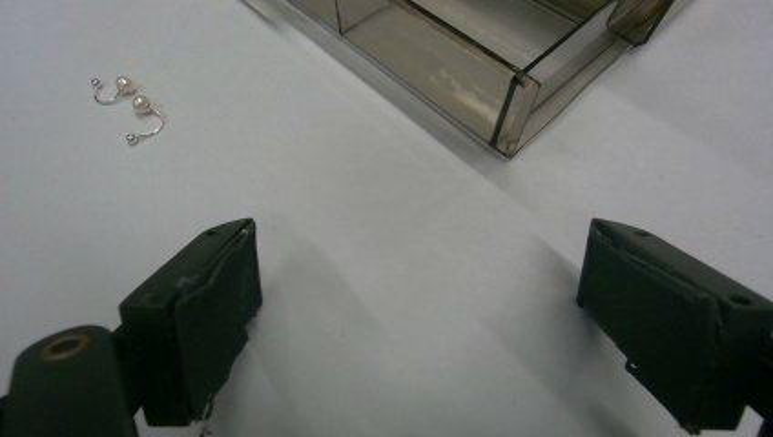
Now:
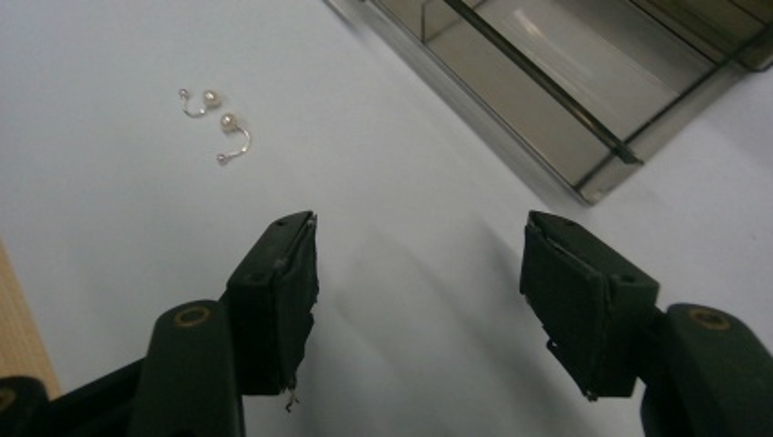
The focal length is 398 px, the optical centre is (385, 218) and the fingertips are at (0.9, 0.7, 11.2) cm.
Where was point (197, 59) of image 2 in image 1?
[114, 53]
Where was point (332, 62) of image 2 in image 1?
[253, 53]
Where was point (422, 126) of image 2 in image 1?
[341, 102]
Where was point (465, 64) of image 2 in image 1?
[381, 49]
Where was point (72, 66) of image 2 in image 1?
out of view
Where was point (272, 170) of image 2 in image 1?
[186, 147]
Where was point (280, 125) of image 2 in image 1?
[197, 107]
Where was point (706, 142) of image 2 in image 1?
[608, 103]
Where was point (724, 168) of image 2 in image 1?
[628, 122]
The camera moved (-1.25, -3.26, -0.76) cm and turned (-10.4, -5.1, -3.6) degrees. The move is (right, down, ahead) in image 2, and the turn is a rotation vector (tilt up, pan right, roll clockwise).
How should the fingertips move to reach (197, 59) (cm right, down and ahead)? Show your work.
In image 1: (114, 53)
Lens distortion: small
With the camera's turn undone = (114, 53) rotated by (10.4, 5.1, 3.6) degrees = (153, -44)
Parallax in y = -44 − 59 = -103 px
Pixels from centre = -44 − 218 = -262 px
Depth = (focal length × move down − pixels from centre × move ahead) ÷ parallax = (398 × (-3.26) − (-262) × (-0.76)) ÷ (-103) = (-1297.48 − 199.12) ÷ (-103) = -1496.6 ÷ (-103) = 14.5 cm
Right of the camera = (x − centre x) × depth ÷ focal length = (197 − 385) × 14.5 ÷ 398 = -6.8 cm
Down from the camera = (y − centre y) × depth ÷ focal length = (59 − 218) × 14.5 ÷ 398 = -5.8 cm
From the fingertips = (right, down, depth) − fingertips = (-6.8, -5.8, 14.5) − (0.9, 0.7, 11.2) = (-7.7, -6.5, 3.3) cm
Between the fingers? no
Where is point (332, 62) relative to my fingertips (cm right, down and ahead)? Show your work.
In image 1: (253, 53)
Lens distortion: small
With the camera's turn undone = (253, 53) rotated by (10.4, 5.1, 3.6) degrees = (294, -42)
Parallax in y = -42 − 62 = -104 px
Pixels from centre = -42 − 218 = -260 px
Depth = (focal length × move down − pixels from centre × move ahead) ÷ parallax = (398 × (-3.26) − (-260) × (-0.76)) ÷ (-104) = (-1297.48 − 197.6) ÷ (-104) = -1495.08 ÷ (-104) = 14.4 cm
Right of the camera = (x − centre x) × depth ÷ focal length = (332 − 385) × 14.4 ÷ 398 = -1.9 cm
Down from the camera = (y − centre y) × depth ÷ focal length = (62 − 218) × 14.4 ÷ 398 = -5.6 cm
From the fingertips = (right, down, depth) − fingertips = (-1.9, -5.6, 14.4) − (0.9, 0.7, 11.2) = (-2.8, -6.3, 3.2) cm
Between the fingers? no
